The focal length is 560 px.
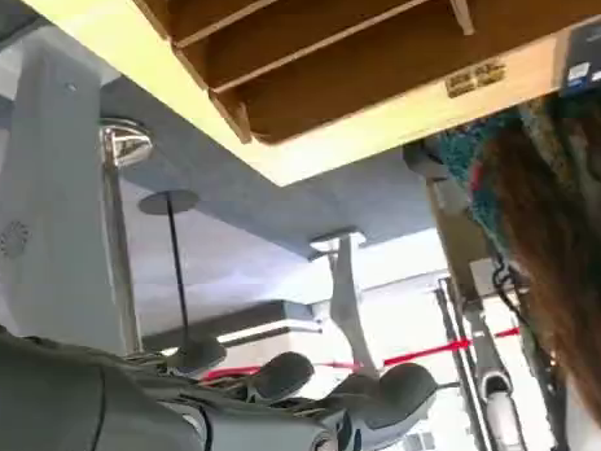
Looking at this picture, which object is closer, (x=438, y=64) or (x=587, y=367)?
(x=438, y=64)

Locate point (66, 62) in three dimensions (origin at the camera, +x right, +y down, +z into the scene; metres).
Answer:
(-0.615, -0.427, 1.453)

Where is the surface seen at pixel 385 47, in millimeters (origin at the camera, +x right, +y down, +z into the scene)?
(33, -71, 227)

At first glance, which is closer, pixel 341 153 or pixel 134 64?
pixel 134 64

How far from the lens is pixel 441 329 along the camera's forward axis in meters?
4.467

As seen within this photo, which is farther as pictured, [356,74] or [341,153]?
[341,153]

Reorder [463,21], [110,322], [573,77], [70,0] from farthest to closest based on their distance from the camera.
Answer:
[110,322]
[573,77]
[70,0]
[463,21]

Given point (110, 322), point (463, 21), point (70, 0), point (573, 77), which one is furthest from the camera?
point (110, 322)

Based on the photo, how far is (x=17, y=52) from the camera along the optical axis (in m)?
1.384

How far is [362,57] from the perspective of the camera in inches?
9.03

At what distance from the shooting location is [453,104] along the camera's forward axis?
1.805 ft

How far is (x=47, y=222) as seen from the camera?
126.5 centimetres

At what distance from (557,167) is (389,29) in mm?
609

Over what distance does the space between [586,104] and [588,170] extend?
0.270 ft

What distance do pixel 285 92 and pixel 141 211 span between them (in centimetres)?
247.1

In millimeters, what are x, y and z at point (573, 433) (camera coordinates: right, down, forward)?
(851, 652, 1764)

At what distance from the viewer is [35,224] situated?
4.154ft

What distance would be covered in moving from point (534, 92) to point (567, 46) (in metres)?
0.091

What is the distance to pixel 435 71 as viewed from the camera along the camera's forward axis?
0.218 m

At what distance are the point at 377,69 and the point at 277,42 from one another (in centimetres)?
4.1

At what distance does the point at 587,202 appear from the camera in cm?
73.5

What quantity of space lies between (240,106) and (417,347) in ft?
14.584

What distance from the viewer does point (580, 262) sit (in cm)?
71.3
